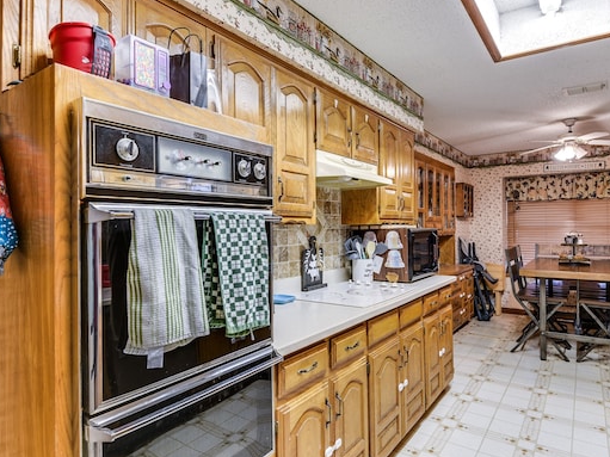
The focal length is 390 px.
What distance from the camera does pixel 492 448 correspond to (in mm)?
2337

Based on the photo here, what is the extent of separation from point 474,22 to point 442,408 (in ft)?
8.33

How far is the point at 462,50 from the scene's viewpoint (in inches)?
99.6

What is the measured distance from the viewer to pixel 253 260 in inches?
46.5

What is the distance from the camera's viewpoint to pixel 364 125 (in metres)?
2.61

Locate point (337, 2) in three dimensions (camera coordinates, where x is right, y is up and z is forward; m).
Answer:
(0.17, 1.17, 2.03)

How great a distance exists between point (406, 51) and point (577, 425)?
2.73 metres

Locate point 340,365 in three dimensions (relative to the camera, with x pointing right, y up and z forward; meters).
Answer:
(0.16, -0.60, 1.72)

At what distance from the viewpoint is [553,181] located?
565cm

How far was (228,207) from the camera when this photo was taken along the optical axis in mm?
1176

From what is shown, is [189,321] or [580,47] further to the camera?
[580,47]

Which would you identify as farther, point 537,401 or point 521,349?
point 521,349

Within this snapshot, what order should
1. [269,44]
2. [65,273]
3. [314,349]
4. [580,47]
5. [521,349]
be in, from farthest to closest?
[521,349], [580,47], [269,44], [314,349], [65,273]

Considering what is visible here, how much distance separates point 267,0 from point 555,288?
15.6 feet

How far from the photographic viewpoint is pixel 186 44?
1.41m

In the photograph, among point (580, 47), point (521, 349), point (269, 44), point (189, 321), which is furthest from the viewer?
point (521, 349)

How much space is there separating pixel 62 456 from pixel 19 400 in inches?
7.7

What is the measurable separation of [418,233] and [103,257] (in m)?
2.54

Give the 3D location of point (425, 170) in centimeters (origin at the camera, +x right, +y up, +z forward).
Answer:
(138, 67, 446)

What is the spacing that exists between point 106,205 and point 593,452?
9.50 feet

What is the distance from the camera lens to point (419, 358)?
248cm

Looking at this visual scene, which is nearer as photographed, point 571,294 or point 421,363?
point 421,363

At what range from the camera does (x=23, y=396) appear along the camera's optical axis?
0.90 m
